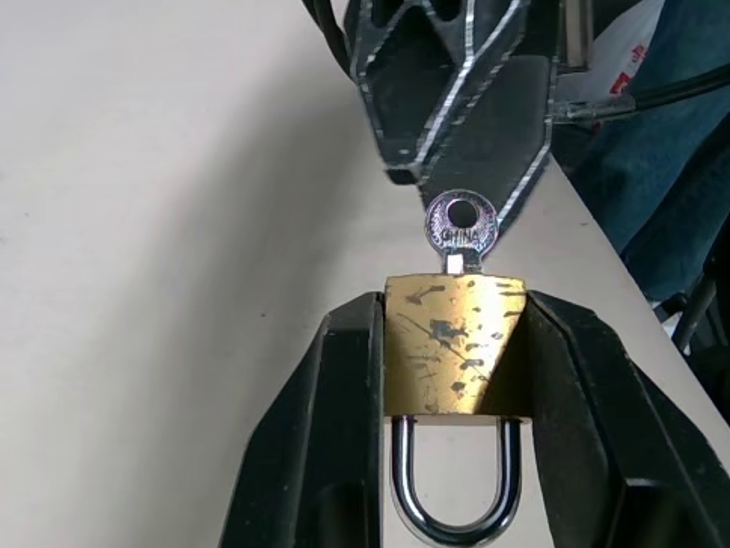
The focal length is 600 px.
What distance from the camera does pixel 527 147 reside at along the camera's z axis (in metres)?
0.100

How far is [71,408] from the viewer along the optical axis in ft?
0.782

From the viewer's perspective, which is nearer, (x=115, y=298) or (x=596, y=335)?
(x=596, y=335)

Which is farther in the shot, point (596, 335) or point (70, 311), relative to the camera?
point (70, 311)

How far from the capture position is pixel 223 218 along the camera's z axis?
1.000ft

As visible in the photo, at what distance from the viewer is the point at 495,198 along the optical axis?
0.335 ft

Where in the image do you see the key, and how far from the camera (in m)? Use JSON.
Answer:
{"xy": [460, 227], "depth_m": 0.103}

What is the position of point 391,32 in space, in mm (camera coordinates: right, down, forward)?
(4, -35, 86)

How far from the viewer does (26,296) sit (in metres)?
0.263

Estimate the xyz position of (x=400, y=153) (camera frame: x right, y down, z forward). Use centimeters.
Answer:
(0.6, -1.9, 9.2)

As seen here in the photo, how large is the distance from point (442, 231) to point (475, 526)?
1.98 inches

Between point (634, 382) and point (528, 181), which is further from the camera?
point (528, 181)

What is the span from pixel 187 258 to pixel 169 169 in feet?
0.197

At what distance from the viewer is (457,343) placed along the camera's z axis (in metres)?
0.095

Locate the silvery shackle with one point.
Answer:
(457,494)

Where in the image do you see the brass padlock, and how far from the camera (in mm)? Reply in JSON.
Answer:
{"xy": [450, 357], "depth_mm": 94}

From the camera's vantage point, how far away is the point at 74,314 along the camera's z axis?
262 mm

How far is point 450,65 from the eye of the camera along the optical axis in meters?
0.087

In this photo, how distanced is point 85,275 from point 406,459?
222 mm
